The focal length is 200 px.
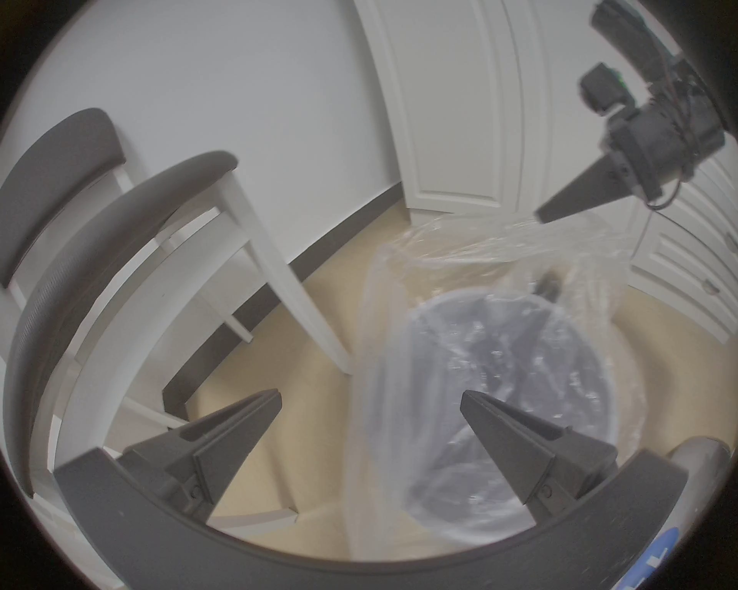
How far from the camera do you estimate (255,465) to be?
0.311m

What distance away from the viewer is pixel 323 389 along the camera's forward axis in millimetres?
413

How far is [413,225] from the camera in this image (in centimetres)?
80.5

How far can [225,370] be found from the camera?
0.511 meters

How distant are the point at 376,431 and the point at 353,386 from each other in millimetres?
278

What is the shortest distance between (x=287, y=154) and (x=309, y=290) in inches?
18.01

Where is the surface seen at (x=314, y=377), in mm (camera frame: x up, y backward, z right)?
(-193, -439, -128)

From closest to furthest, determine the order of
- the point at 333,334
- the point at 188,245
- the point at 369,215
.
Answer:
the point at 188,245 → the point at 333,334 → the point at 369,215

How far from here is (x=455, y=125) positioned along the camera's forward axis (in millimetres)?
422

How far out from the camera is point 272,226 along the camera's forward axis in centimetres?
57.1

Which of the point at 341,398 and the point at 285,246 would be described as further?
the point at 285,246

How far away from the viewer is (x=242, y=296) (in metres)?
0.560

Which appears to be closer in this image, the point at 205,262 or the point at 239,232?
the point at 205,262

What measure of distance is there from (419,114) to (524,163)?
328mm

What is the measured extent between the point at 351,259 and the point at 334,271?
0.082 meters

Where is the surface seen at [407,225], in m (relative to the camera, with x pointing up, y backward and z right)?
(0.302, -0.821, 0.166)

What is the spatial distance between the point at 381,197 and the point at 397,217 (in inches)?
5.37

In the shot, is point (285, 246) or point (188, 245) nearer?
point (188, 245)

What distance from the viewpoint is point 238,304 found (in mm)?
554

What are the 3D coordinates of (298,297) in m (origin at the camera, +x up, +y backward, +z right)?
(-0.003, -0.262, -0.096)

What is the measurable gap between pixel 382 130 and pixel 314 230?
605mm

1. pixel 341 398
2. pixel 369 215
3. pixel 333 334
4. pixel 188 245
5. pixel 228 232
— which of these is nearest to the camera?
pixel 188 245

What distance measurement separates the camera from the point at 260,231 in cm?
19.3
